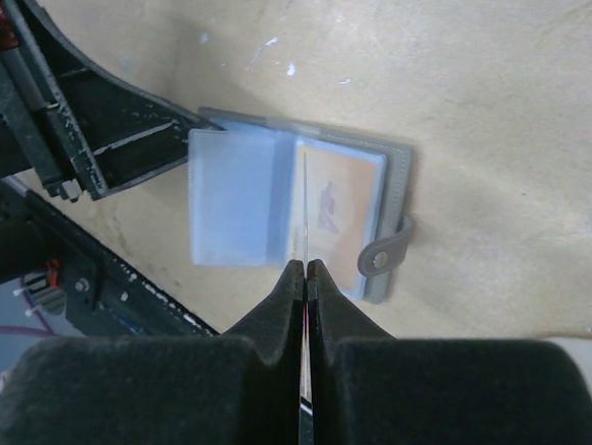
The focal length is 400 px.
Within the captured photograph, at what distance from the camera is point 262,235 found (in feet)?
0.894

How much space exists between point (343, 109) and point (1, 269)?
37.0 centimetres

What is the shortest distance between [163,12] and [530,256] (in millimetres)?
285

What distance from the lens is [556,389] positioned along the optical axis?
31 millimetres

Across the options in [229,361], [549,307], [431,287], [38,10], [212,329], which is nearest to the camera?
[229,361]

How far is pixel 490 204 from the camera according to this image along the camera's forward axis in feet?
0.696

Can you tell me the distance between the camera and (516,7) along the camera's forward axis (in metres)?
0.182

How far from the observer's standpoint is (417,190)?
0.755ft

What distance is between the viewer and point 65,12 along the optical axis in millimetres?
332

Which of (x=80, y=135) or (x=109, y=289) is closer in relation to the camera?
(x=80, y=135)

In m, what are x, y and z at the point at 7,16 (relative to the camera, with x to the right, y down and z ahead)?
(-0.129, -0.092, 0.182)

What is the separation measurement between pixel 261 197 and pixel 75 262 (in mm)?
264

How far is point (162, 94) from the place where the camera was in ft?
1.002

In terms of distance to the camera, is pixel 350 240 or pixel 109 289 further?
pixel 109 289

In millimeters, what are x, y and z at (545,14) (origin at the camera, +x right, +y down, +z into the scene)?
(114, -95, 177)

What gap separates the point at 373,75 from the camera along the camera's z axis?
0.734ft

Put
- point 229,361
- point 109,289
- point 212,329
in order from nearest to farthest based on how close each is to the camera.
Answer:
point 229,361 → point 212,329 → point 109,289

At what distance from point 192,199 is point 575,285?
224 millimetres

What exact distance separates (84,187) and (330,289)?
0.520 feet

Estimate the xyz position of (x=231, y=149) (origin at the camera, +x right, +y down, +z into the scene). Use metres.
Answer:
(-0.040, -0.045, 0.249)

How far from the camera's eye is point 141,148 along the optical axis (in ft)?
0.755

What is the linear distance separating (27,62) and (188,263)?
19.7cm

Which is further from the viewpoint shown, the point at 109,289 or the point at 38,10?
the point at 109,289
